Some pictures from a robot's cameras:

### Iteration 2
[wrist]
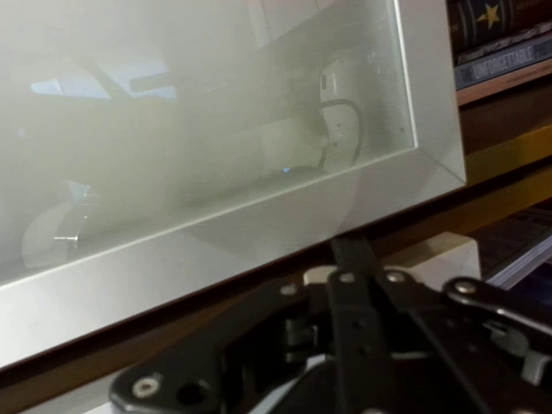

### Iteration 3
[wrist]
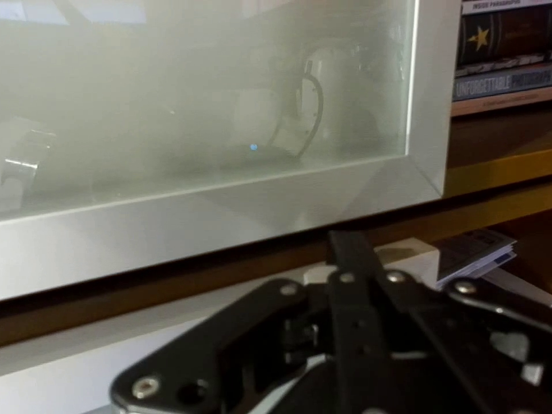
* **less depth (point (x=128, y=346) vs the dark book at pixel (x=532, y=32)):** Point (x=128, y=346).
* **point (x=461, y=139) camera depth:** 29.3cm.
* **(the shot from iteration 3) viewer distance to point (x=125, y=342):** 14.2cm.
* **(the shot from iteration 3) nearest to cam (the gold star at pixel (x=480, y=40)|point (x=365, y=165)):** Point (x=365, y=165).
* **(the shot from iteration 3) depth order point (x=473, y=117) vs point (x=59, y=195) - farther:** Point (x=473, y=117).
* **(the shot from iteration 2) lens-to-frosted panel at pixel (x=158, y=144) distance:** 14.7cm.
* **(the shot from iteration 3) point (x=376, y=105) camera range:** 17.5cm.
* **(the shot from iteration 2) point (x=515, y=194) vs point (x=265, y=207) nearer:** Point (x=265, y=207).
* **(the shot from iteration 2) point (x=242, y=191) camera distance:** 15.8cm.
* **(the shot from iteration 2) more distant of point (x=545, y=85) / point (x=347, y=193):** Point (x=545, y=85).
